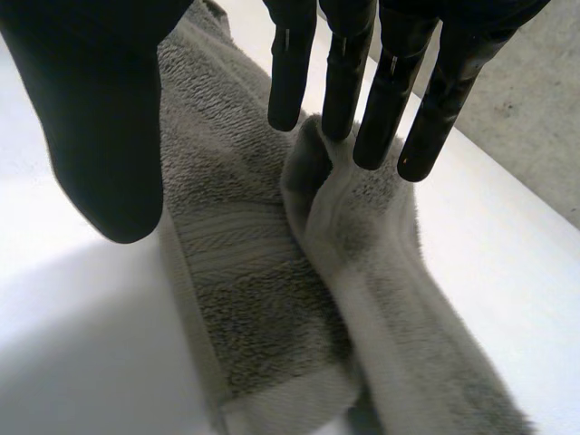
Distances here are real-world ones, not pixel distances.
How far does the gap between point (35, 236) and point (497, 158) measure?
0.662m

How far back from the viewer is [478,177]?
514mm

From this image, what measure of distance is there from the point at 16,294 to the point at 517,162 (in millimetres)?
689

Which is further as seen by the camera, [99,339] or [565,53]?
[565,53]

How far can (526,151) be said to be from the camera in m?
0.588

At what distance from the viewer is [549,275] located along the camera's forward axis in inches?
15.94

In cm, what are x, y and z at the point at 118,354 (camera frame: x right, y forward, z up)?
(-10.1, 21.3, -8.4)

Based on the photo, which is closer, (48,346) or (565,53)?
(48,346)

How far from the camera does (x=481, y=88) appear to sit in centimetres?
60.1

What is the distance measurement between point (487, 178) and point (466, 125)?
0.147 metres

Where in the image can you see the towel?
(264, 263)

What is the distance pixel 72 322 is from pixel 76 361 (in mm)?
24

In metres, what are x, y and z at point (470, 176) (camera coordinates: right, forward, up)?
(0.261, 0.503, 0.054)

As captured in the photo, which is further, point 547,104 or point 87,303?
point 547,104

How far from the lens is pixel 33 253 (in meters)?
0.229

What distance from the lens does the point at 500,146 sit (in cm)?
60.8

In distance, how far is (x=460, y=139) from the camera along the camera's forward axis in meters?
0.604

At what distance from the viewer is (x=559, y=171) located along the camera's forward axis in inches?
22.43
